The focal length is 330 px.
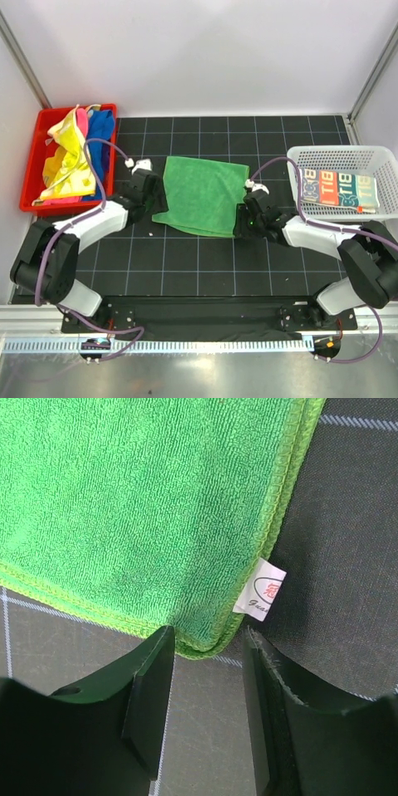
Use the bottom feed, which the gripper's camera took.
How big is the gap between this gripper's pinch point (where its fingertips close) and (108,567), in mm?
57

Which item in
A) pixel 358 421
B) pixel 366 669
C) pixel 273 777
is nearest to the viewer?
pixel 273 777

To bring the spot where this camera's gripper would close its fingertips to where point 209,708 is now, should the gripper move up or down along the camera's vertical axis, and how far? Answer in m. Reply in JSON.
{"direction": "down", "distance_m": 0.041}

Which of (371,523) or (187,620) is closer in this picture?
(371,523)

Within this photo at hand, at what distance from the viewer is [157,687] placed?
0.106 meters

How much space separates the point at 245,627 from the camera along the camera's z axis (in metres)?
0.151

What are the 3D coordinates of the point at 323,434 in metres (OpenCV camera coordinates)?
(0.047, -0.061, 0.119)

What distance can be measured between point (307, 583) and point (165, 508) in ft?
0.228

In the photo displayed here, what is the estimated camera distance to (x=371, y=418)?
0.112m

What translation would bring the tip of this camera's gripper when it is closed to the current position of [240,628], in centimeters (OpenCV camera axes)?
(1.6, -0.3, 0.3)

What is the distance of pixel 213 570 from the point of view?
142 millimetres

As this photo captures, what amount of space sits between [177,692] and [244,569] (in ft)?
0.256

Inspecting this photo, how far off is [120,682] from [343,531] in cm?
10.0

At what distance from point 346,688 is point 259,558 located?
0.071 m

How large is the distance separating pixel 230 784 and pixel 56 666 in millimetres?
122

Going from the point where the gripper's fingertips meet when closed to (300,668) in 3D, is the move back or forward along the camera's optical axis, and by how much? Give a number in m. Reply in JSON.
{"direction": "back", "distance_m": 0.054}

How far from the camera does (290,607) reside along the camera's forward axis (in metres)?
0.141

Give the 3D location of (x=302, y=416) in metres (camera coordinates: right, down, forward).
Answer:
(0.038, -0.066, 0.116)

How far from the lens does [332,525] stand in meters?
0.126

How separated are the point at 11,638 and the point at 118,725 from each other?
170mm

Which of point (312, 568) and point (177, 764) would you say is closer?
point (312, 568)

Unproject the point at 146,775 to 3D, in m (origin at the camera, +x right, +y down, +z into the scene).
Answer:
(-0.015, 0.052, 0.094)

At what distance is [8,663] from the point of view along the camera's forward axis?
0.211 meters

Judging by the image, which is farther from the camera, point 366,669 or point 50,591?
point 50,591

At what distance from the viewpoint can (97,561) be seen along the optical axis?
0.159 m

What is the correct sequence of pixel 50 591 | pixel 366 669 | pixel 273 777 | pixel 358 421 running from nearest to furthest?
pixel 273 777, pixel 358 421, pixel 366 669, pixel 50 591

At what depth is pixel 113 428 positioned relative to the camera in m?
0.138
